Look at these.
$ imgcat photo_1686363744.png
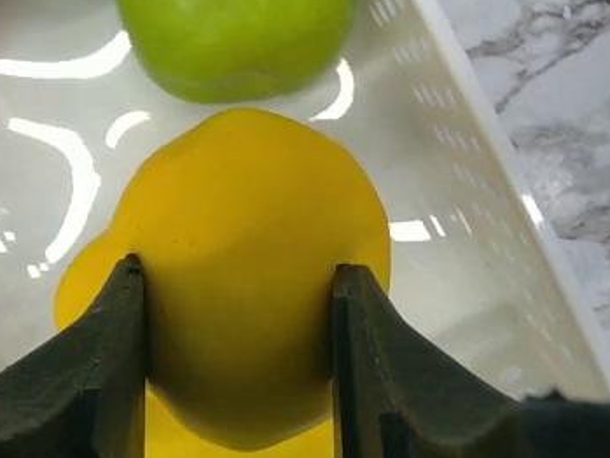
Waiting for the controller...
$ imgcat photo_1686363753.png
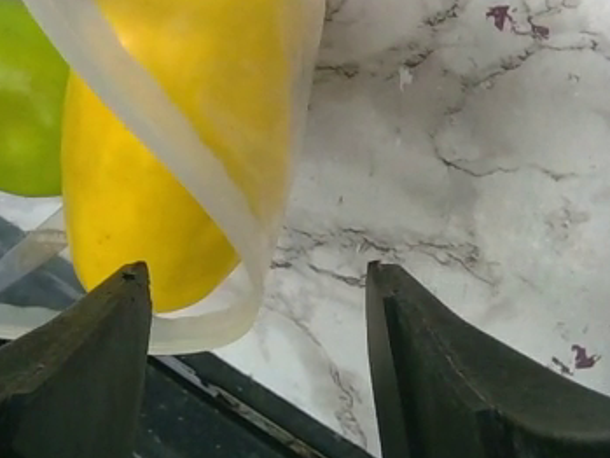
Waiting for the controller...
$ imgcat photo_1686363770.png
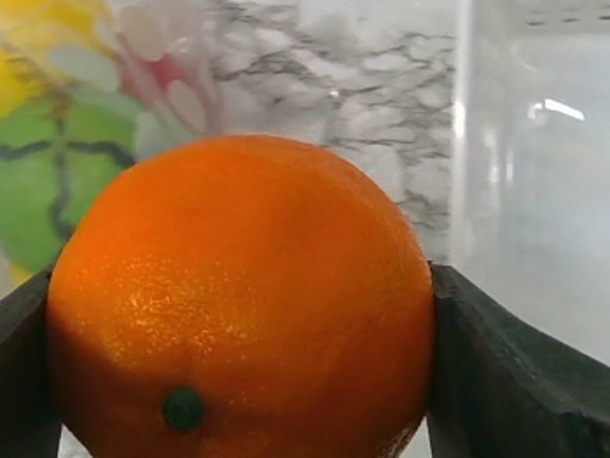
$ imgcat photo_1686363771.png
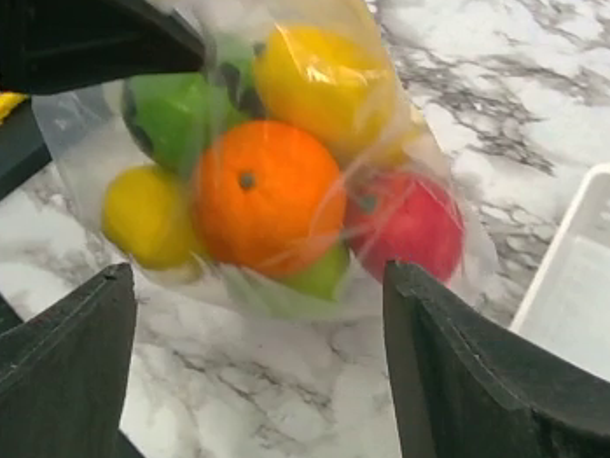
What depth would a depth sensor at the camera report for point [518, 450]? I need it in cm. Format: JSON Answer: {"result_cm": 6.5}
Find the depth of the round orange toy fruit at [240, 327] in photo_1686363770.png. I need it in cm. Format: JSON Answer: {"result_cm": 10.7}
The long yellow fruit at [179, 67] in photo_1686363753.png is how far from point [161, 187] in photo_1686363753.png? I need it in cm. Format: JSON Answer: {"result_cm": 3.1}
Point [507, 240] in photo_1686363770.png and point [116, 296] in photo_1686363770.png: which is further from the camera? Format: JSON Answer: {"result": "point [507, 240] in photo_1686363770.png"}
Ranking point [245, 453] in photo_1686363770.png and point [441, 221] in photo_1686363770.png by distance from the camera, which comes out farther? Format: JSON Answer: {"result": "point [441, 221] in photo_1686363770.png"}
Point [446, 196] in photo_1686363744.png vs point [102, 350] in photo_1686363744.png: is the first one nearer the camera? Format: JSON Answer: {"result": false}
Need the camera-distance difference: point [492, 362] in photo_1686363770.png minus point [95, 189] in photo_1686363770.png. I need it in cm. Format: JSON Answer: {"result_cm": -14.4}
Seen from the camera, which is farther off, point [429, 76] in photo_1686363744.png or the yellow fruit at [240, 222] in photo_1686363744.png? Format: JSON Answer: {"result": "point [429, 76] in photo_1686363744.png"}
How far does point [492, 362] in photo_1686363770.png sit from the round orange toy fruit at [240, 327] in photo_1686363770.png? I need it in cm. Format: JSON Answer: {"result_cm": 3.8}
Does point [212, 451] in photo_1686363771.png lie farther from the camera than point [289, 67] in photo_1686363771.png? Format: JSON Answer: {"result": true}
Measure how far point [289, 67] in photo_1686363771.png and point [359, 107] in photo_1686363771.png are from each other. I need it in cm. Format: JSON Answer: {"result_cm": 3.7}
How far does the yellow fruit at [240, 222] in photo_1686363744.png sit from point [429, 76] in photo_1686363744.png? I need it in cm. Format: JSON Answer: {"result_cm": 8.9}
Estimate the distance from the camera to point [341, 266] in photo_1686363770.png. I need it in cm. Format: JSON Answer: {"result_cm": 11.6}
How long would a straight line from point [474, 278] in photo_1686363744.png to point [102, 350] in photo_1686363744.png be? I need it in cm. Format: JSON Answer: {"result_cm": 19.1}
